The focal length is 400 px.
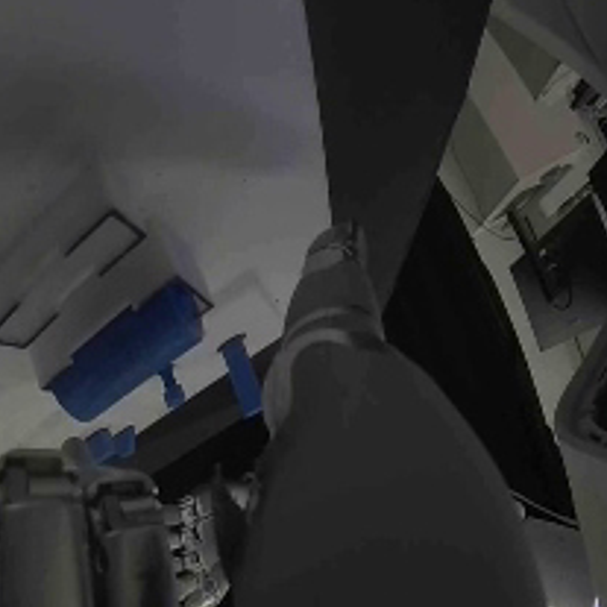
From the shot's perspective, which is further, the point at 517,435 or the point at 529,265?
the point at 529,265

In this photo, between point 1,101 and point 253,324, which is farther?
point 253,324

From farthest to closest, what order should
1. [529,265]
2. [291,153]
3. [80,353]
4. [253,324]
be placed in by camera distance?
[529,265], [253,324], [291,153], [80,353]

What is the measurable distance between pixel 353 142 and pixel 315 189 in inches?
0.99

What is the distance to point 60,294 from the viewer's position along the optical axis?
0.108 metres

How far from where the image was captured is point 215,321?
22.5 centimetres

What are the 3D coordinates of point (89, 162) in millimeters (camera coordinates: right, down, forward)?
(-55, -34, 96)

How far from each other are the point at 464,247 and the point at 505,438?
1.757ft

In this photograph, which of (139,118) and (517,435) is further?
(517,435)

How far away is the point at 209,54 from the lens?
3.83 inches

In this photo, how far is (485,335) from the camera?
135.3 cm

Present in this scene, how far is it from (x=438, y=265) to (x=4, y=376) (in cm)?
143.2

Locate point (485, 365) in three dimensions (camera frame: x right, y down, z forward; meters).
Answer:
(0.638, 0.141, 1.339)

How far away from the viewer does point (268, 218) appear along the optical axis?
0.598 feet

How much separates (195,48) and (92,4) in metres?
0.029

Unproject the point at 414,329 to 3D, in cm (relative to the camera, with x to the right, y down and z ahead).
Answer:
(39.5, 6.3, 140.8)

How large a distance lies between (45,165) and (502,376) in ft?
4.800

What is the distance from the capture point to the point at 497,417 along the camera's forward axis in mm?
1299

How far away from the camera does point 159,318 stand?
0.130m

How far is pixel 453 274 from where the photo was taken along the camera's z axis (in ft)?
4.617

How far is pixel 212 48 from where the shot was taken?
3.80 inches

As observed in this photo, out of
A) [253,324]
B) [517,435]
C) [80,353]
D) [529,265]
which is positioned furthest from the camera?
[529,265]

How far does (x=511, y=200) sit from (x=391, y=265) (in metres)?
1.197
